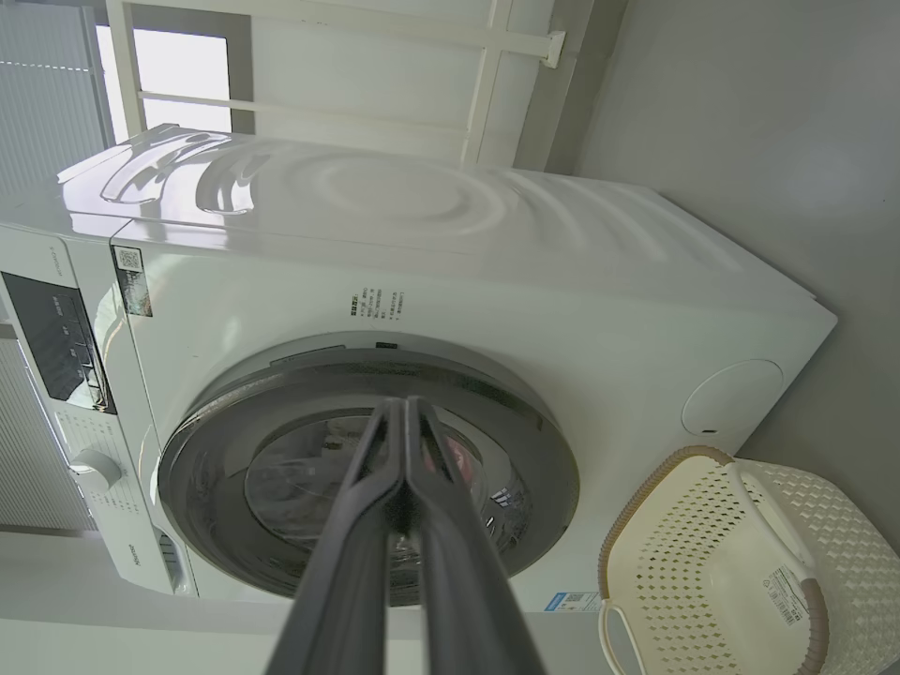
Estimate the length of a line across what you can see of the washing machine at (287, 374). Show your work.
Physical size ≈ 79.9 cm
Edge pixels: (21, 341), (750, 432)
Size in pixels = sqrt((750 - 21)^2 + (432 - 341)^2) = 735 px
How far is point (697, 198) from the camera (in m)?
0.68
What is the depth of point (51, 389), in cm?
50.9
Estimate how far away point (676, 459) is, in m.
0.48
